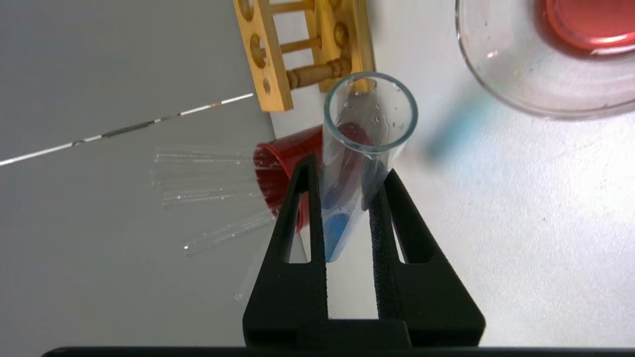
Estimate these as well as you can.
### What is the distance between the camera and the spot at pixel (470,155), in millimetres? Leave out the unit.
212

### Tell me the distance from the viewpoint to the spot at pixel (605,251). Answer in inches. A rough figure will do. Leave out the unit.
7

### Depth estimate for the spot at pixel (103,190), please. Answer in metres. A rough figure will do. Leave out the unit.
0.37

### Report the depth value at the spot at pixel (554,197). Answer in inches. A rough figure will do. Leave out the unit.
7

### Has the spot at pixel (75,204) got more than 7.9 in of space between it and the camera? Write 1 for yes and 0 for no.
1

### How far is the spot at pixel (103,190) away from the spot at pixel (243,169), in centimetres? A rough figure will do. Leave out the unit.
17

